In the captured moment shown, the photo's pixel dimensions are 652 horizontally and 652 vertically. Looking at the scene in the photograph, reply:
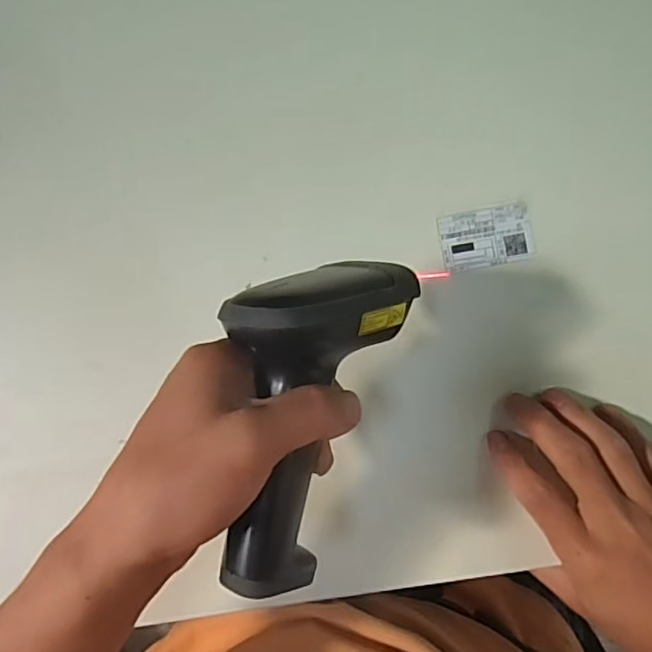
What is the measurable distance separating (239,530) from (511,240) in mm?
250

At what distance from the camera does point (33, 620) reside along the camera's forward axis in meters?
0.23

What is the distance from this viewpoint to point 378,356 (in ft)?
1.28

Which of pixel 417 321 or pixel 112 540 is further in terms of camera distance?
pixel 417 321

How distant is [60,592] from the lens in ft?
0.76

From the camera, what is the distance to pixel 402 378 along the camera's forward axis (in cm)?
39.0

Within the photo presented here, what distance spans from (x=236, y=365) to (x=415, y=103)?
443 mm

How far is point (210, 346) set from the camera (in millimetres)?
271

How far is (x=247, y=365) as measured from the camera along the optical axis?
275 millimetres

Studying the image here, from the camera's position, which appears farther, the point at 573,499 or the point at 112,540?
the point at 573,499

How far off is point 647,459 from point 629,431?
0.02m

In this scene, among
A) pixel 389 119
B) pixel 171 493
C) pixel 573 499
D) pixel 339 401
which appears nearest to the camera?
pixel 171 493

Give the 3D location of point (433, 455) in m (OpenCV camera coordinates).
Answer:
(0.069, 0.083, 0.384)

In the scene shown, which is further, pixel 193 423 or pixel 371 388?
pixel 371 388

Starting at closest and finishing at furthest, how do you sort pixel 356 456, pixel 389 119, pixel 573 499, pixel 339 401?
pixel 339 401 → pixel 573 499 → pixel 356 456 → pixel 389 119

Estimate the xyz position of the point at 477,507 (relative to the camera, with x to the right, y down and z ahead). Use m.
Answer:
(0.095, 0.114, 0.375)

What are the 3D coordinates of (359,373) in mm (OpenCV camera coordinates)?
(22, 31, 388)

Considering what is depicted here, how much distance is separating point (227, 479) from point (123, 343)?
0.836 feet

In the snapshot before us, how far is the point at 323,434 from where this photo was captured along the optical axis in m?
0.26

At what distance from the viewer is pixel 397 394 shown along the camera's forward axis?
0.39 m

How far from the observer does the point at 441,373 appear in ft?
1.28

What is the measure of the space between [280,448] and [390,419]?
158mm

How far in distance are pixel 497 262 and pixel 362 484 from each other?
16.9 cm
